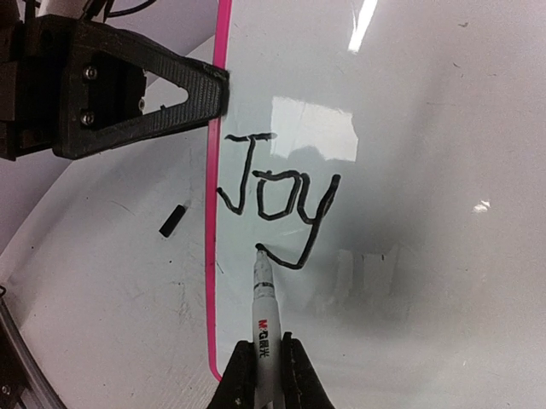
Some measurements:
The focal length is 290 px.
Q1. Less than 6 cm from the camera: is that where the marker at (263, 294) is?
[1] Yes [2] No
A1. 2

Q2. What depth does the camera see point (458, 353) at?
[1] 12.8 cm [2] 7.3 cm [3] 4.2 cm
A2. 1

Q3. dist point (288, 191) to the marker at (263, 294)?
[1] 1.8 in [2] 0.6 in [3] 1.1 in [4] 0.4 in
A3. 1

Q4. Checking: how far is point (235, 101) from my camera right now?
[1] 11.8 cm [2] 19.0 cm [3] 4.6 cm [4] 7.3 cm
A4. 1

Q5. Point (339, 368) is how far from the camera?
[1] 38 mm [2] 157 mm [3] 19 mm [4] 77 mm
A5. 2

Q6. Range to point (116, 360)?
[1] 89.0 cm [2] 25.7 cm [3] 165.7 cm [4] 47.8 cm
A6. 2

